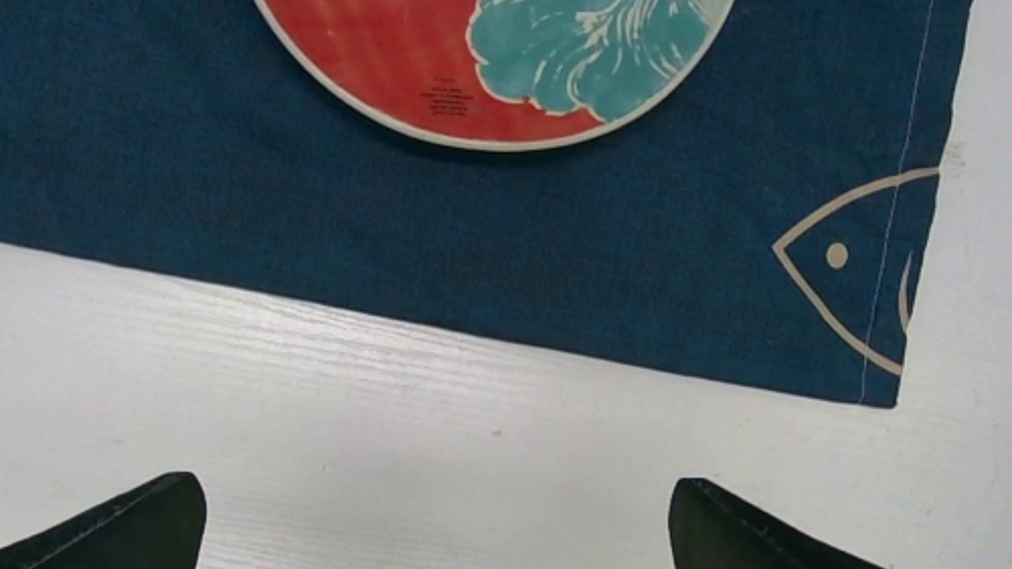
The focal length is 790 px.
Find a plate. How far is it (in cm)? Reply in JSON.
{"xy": [480, 25], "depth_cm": 32.2}
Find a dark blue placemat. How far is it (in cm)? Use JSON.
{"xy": [75, 86], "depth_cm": 31.1}
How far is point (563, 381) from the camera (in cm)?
34.5
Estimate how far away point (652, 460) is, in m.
0.352
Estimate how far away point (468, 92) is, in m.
0.317
